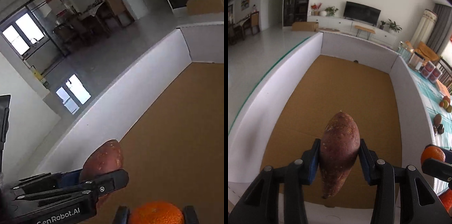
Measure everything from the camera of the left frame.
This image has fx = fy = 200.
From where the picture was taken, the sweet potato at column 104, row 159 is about 19 cm away.
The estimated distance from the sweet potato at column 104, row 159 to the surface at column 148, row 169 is 12 cm.
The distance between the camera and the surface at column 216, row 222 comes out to 17 cm.
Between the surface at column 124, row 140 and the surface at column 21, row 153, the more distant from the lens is the surface at column 21, row 153.
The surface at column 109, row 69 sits 253 cm from the camera.
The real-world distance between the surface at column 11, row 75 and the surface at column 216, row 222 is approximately 196 cm.
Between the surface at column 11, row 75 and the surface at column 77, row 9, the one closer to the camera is the surface at column 11, row 75.
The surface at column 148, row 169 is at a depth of 29 cm.
